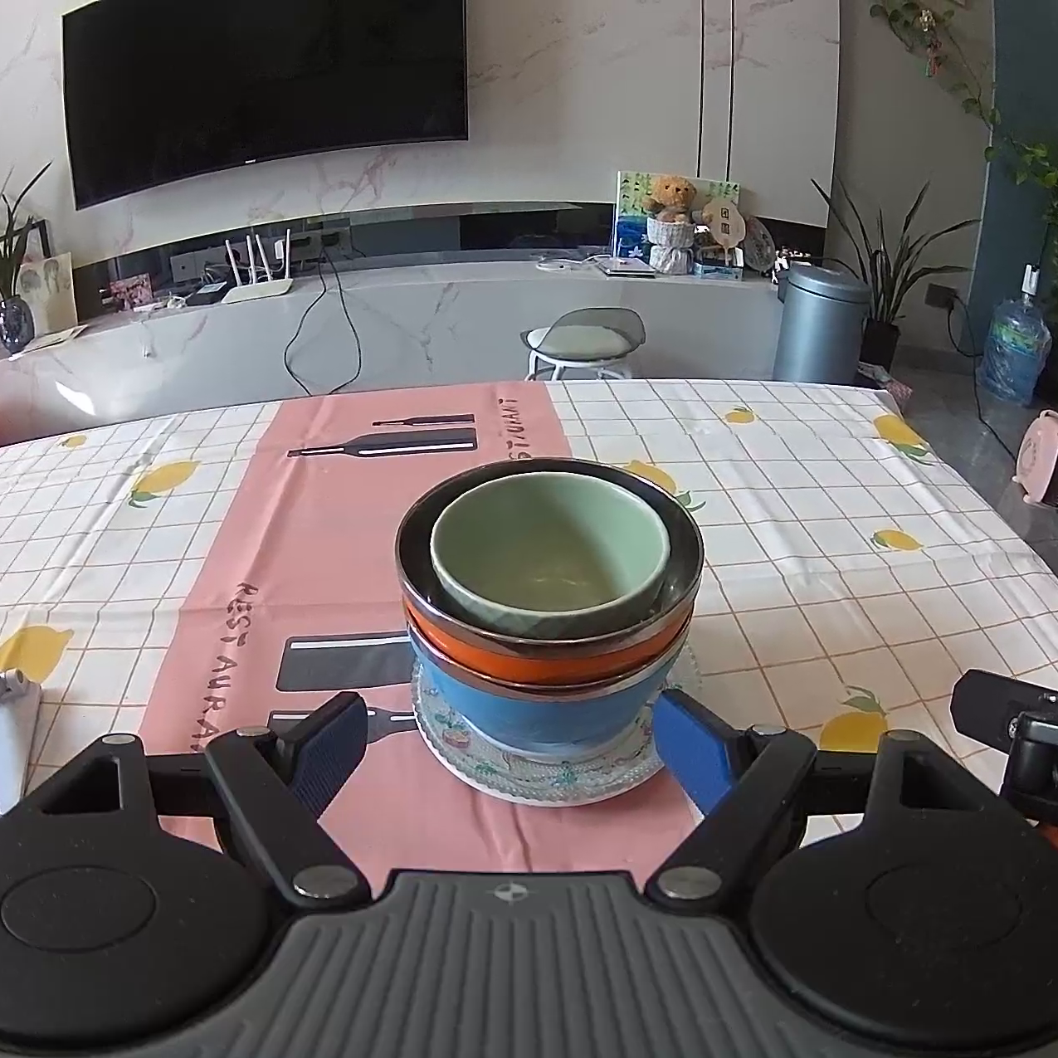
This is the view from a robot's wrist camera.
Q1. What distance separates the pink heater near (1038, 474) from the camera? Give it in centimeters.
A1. about 119.5 cm

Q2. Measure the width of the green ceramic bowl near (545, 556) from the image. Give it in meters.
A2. about 0.097 m

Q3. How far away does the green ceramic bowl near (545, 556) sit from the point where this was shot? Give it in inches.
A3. about 11.4 in

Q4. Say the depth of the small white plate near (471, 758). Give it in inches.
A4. about 10.7 in

